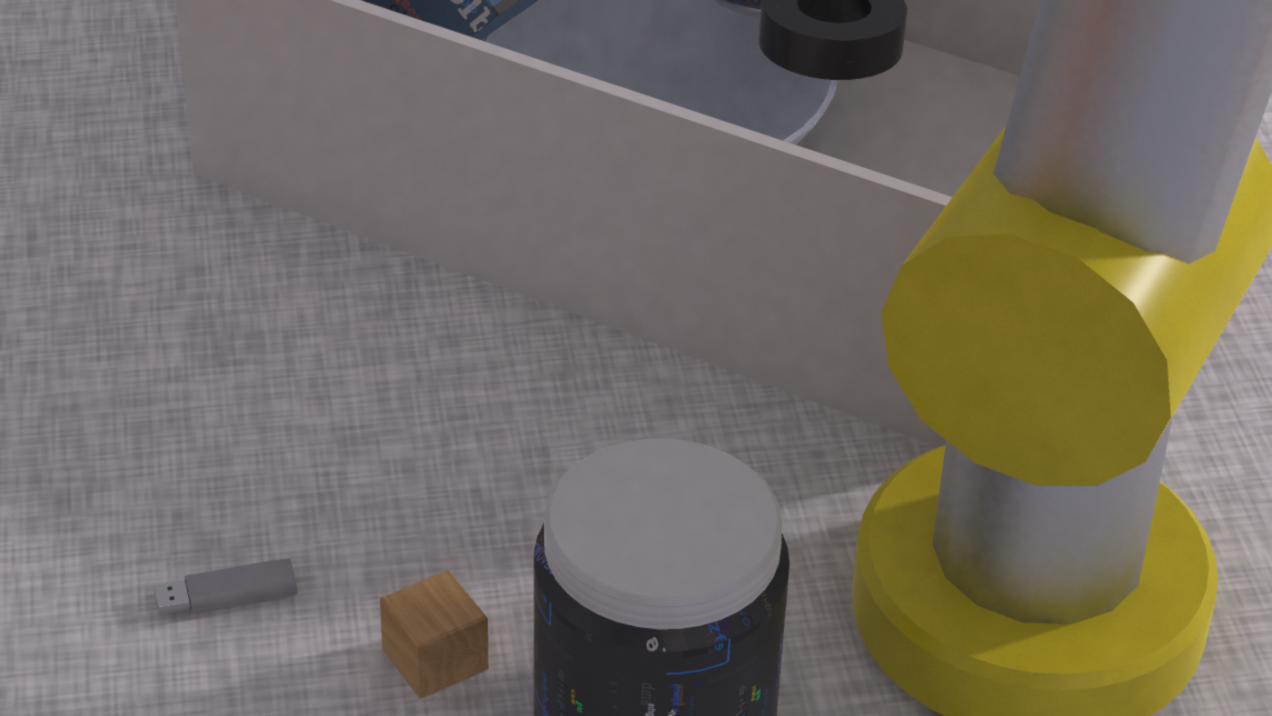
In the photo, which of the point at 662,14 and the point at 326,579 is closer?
the point at 326,579

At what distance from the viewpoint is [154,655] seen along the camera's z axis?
1.035 metres

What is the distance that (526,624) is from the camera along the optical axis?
105.1 cm

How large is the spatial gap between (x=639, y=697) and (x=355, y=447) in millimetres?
234

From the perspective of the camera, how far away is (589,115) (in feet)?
3.663

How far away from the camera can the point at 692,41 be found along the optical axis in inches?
51.55

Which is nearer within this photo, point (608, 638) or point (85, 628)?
point (608, 638)

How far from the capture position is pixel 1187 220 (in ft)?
2.917

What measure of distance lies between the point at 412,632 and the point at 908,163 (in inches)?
15.02

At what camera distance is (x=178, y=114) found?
1.288 metres

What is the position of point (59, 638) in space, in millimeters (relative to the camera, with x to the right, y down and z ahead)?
(-214, 104, 1040)

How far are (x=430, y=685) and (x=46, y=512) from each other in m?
0.180

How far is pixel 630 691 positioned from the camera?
0.932 meters

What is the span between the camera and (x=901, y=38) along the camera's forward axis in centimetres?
118.9

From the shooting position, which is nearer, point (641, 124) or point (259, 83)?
point (641, 124)

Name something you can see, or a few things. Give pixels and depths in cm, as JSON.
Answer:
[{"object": "USB stick", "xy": [227, 587], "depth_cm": 105.0}]

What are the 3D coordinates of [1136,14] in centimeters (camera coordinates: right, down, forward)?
(14.9, -10.2, 83.5)

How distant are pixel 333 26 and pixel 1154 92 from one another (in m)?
0.421
